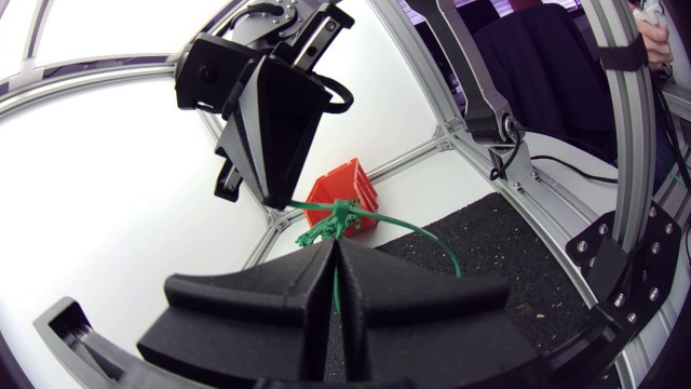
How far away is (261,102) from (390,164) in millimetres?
712

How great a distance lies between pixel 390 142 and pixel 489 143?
456mm

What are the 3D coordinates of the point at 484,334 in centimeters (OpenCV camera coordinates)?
(2.6, 2.8, 3.0)

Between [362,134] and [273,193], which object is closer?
[273,193]

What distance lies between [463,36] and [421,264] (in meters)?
0.36

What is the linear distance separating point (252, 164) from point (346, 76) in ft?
2.33

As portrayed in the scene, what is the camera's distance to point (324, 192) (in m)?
0.72

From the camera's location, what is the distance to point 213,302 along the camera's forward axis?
3.7 cm

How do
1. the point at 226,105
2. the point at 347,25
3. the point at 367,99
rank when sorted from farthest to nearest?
the point at 367,99 > the point at 226,105 > the point at 347,25

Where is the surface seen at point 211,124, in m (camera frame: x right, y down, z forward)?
(-0.470, -0.194, 0.827)

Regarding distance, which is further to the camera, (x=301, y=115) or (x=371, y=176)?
(x=371, y=176)

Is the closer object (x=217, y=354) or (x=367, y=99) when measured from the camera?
(x=217, y=354)

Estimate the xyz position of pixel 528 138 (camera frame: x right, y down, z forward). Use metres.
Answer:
(0.480, -0.093, 0.464)

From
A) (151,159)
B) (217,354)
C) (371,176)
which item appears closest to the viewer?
(217,354)

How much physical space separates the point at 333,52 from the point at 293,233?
0.62 m

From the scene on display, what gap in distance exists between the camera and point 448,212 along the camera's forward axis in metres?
0.45

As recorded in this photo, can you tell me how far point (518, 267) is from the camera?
233 mm

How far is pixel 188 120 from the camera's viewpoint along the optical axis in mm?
759

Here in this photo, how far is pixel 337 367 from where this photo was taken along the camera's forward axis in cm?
25.5

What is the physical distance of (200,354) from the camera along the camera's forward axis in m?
0.03

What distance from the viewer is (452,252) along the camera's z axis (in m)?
0.34

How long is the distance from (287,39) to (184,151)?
0.66m

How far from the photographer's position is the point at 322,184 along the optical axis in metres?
0.74
